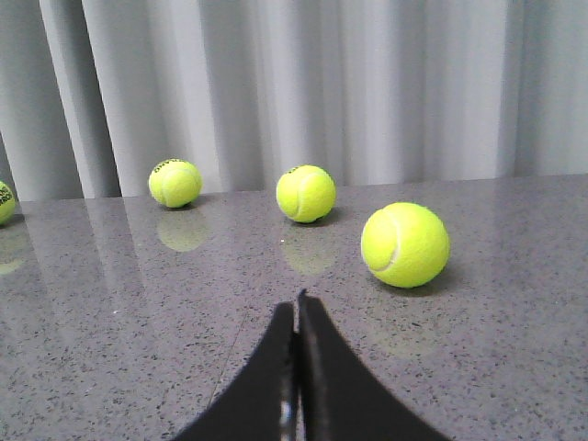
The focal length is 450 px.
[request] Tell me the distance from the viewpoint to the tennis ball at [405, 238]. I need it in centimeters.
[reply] 33.4
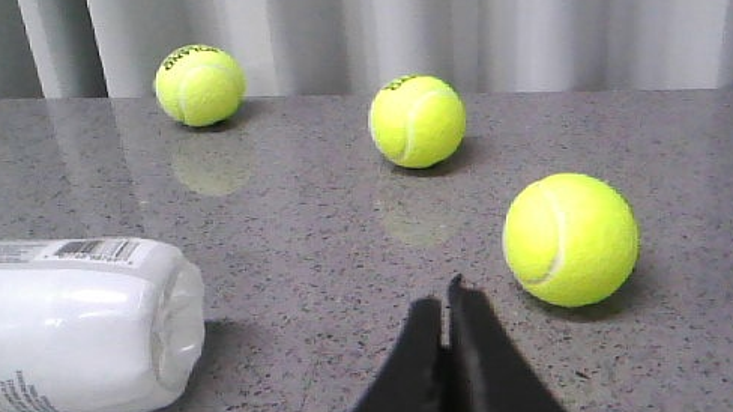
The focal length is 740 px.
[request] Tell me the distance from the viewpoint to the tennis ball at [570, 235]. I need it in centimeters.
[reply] 35.2
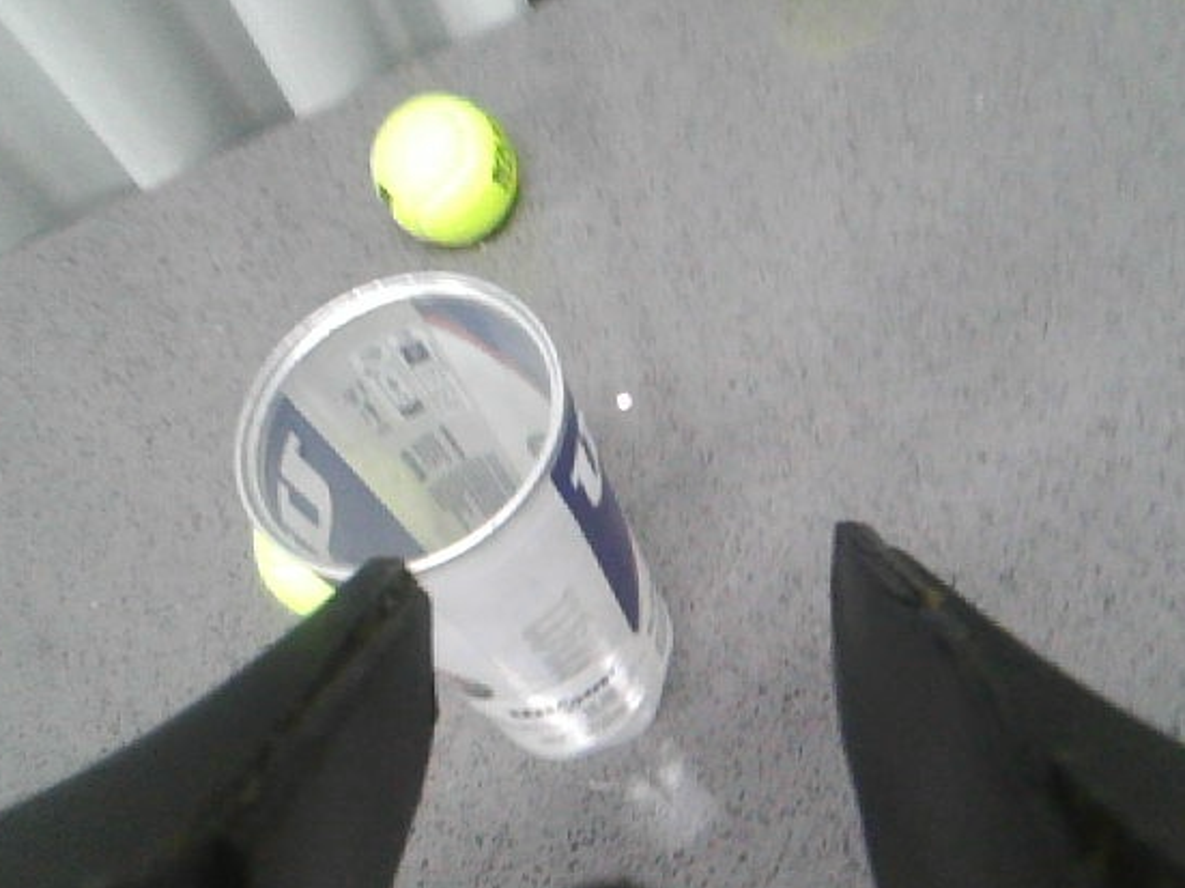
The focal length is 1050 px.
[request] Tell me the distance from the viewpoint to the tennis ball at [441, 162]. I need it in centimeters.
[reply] 47.9
